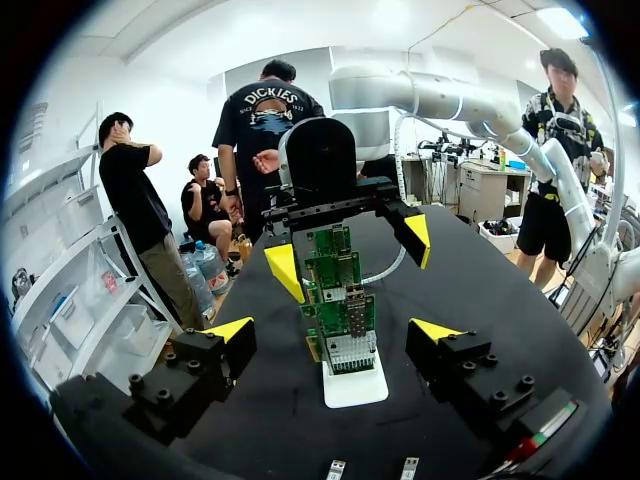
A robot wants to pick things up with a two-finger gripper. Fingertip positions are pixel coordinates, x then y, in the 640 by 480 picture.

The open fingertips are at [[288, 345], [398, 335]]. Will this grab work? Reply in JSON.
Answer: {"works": false, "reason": "misses"}

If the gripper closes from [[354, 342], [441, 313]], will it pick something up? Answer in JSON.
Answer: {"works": false, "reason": "misses"}

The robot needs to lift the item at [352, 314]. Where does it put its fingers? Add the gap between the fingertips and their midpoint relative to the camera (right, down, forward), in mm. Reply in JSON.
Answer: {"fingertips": [[298, 318], [382, 316]], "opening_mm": 75, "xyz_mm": [8, 64, 176]}

